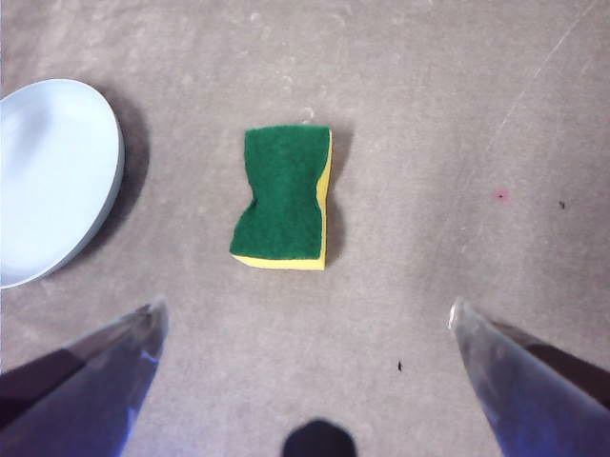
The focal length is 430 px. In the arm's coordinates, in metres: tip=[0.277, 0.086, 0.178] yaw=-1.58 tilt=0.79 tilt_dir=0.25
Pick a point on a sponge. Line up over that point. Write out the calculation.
Sponge: at (283, 197)
Spot straight below the gripper: (372, 358)
Offset right in the image ≈ -0.054 m
Offset up in the image ≈ 0.106 m
Image right, in the arm's axes = (cos(yaw), sin(yaw)) = (cos(-1.58), sin(-1.58)) = (-0.009, -1.000)
Image up, in the arm's axes = (-sin(yaw), cos(yaw)) = (1.000, -0.009)
Move = offset right * image right + offset up * image up = -0.054 * (-0.009, -1.000) + 0.106 * (1.000, -0.009) = (0.106, 0.053) m
New position = tip + move = (0.277, 0.086) + (0.106, 0.053) = (0.383, 0.139) m
Length of the move = sqrt(0.106^2 + 0.053^2) = 0.119 m
Lined up already (within 0.02 m)? 0.119 >= 0.02, so no
